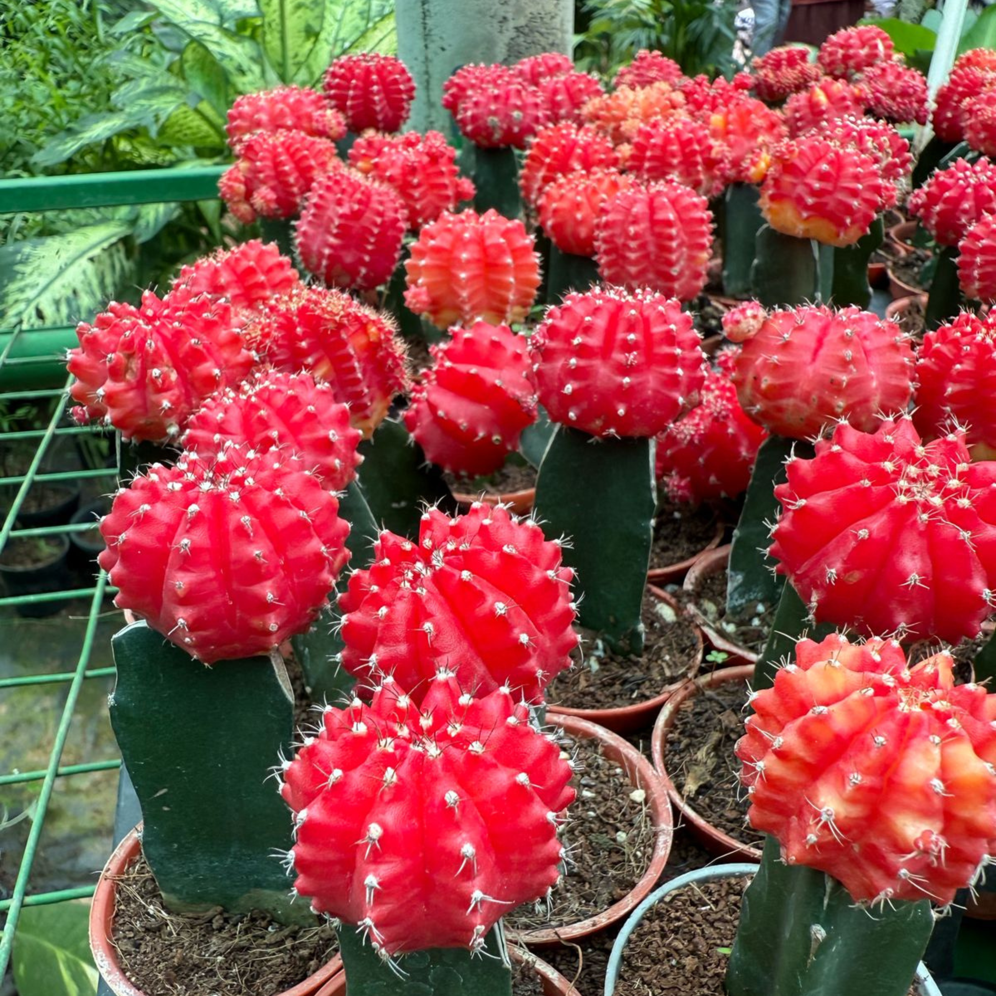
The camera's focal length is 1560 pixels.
Work out how far the green grafted cactus stem at (602,525) is from the camera's viewpoint.
1) 38 centimetres 2) 80 centimetres

1) 38 centimetres

Give me the range from the camera to the surface at (213,629).
1) 28 centimetres 2) 62 centimetres

1) 28 centimetres

Length of the straight line joining the pink-red cactus at (426,815) and the green grafted cactus stem at (602,525)?
1) 14 centimetres 2) 7 centimetres 3) 31 centimetres

1) 14 centimetres

distance camera the pink-red cactus at (426,815)
1) 51 centimetres 2) 24 centimetres

2) 24 centimetres

Work out how far the terracotta pot at (656,816) is from the camera's viewpoint.
1) 54 centimetres 2) 35 centimetres

2) 35 centimetres

In terms of depth, which comes first from the camera: the surface at (970,801) or the green rootstock stem at (207,772)?
1) the surface at (970,801) 2) the green rootstock stem at (207,772)

1) the surface at (970,801)

